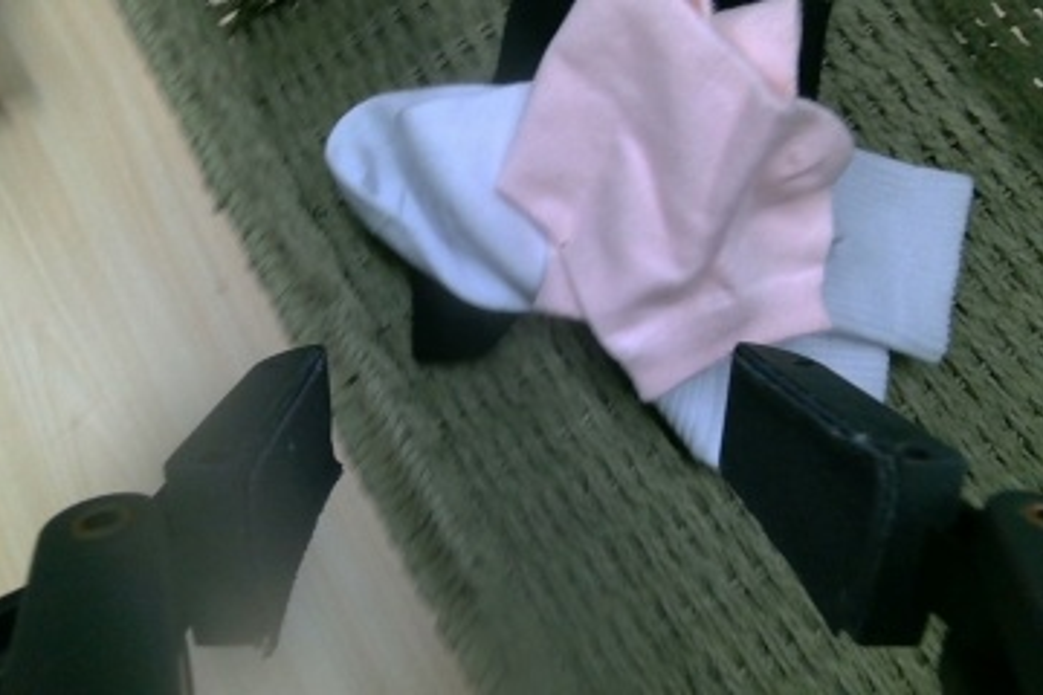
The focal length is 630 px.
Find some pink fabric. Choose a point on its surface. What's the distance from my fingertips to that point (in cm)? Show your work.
Where the fingertips would meet: pixel (520, 395), depth ≈ 11.2 cm
Pink fabric: pixel (673, 160), depth ≈ 19.4 cm
Ahead = object depth − fingertip depth = 19.4 − 11.2 = 8.2 cm
Right of the fingertips ≈ 5.4 cm
Down from the fingertips ≈ -6.7 cm
Distance = √(ahead² + right² + down²) = √(8.2² + 5.4² + (-6.7)²) = 11.9 cm
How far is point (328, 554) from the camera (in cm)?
24.2
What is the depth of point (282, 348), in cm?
25.3
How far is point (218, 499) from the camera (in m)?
0.07
